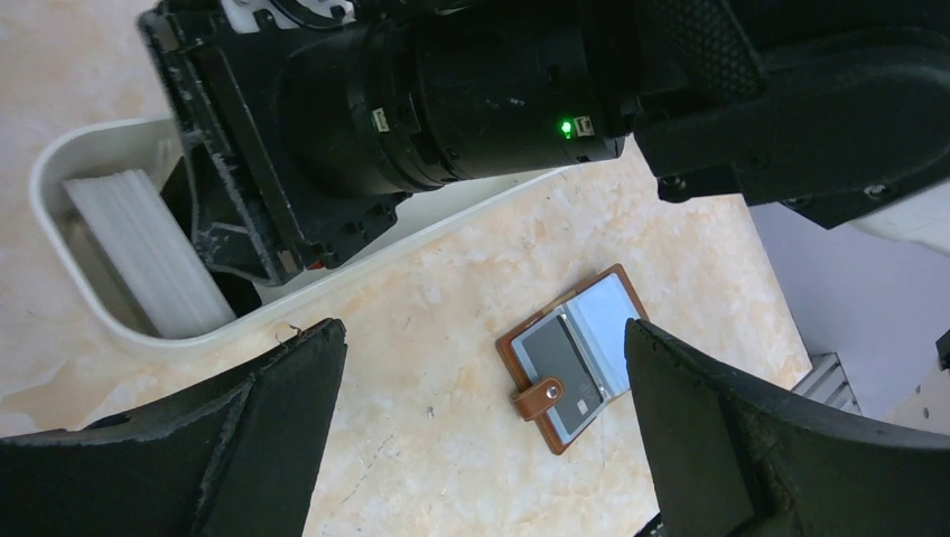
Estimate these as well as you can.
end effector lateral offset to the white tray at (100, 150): Left: 17.4 centimeters.
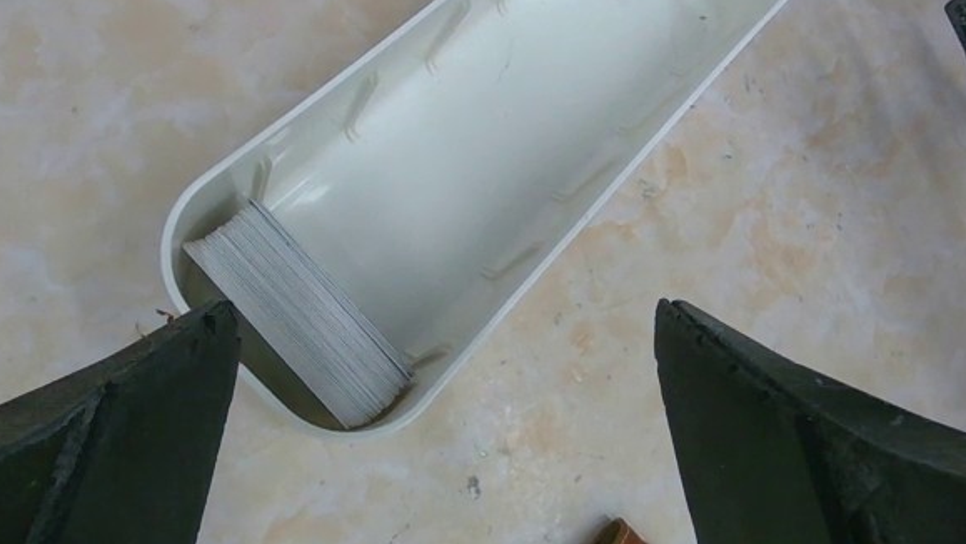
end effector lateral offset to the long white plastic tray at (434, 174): Left: 0.5 centimeters.
